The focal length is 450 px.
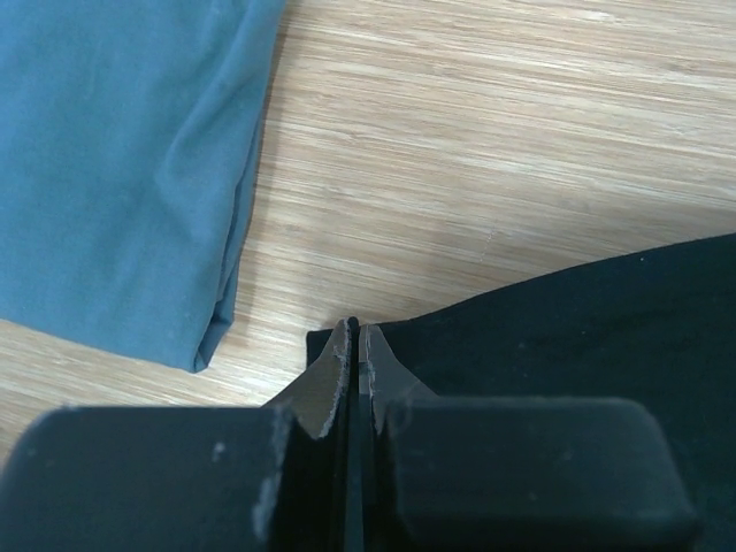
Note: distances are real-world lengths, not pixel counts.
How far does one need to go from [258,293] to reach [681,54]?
0.748 ft

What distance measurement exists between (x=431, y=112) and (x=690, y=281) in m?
0.140

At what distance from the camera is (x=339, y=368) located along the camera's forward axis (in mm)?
104

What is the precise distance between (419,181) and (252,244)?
0.297ft

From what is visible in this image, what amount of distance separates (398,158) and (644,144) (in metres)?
0.113

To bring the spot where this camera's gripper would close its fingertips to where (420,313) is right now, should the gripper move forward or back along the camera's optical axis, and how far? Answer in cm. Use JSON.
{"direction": "forward", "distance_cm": 7.2}

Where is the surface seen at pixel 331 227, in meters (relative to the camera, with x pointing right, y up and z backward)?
(-0.019, 0.026, -0.227)

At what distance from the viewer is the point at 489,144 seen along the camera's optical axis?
0.214 metres

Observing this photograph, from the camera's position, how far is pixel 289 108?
0.749 feet

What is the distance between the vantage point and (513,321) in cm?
20.8

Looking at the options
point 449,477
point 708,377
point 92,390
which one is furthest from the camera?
point 92,390

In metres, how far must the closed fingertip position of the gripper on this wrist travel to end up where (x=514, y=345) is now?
0.092

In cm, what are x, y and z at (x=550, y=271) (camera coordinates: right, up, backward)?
(8.5, 0.3, -21.2)

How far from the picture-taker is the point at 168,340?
0.202 metres

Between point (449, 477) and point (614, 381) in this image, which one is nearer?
point (449, 477)

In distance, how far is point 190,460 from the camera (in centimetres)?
3.2

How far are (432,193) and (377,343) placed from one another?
11.4cm

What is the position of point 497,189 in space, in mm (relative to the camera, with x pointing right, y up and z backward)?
(61, 42, -214)

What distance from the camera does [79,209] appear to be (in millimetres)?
207

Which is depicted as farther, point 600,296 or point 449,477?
point 600,296

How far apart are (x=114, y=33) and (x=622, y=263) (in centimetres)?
25.3

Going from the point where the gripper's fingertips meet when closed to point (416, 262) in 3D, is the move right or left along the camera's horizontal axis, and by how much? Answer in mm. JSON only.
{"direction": "right", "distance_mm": 27}

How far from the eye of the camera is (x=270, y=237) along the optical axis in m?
0.232

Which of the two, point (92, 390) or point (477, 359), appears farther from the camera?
point (92, 390)

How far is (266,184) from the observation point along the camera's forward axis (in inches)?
9.10

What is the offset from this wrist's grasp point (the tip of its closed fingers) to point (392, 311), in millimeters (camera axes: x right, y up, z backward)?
(15, 2, -74)

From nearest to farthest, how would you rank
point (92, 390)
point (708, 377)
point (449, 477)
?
point (449, 477) → point (708, 377) → point (92, 390)
